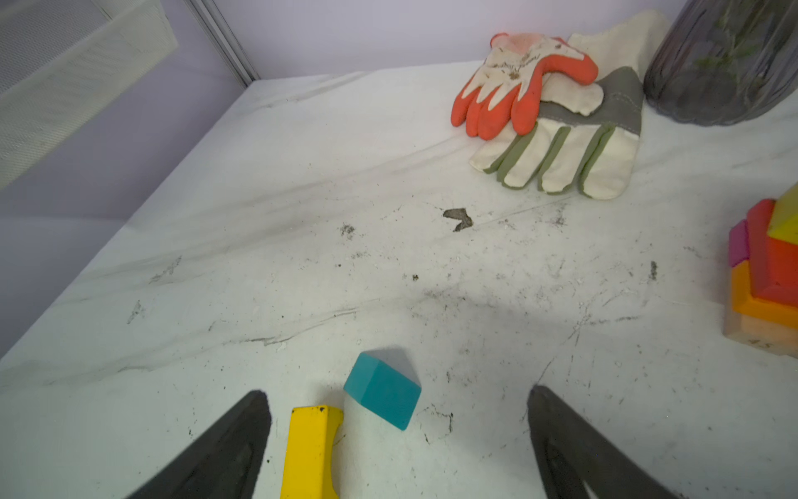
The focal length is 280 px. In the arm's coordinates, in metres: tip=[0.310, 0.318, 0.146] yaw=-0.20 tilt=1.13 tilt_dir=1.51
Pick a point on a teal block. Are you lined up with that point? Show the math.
Teal block: pixel (382, 395)
Spot straight below the gripper: (445, 434)
Offset right in the image: about -0.038 m
Offset up in the image: about 0.021 m
Image right, in the arm's axes = (cos(yaw), sin(yaw)) = (cos(-0.20), sin(-0.20)) = (0.980, -0.199)
Image up, in the arm's axes = (-sin(yaw), cos(yaw)) = (0.199, 0.980)
Move = offset right * image right + offset up * image up = -0.038 * (0.980, -0.199) + 0.021 * (0.199, 0.980) = (-0.033, 0.028) m
Target = tip + move = (0.310, 0.318) + (-0.033, 0.028) = (0.277, 0.346) m
Length of the move = sqrt((-0.033)^2 + 0.028^2) = 0.043 m
Lined up (within 0.02 m)? 0.043 >= 0.02, so no
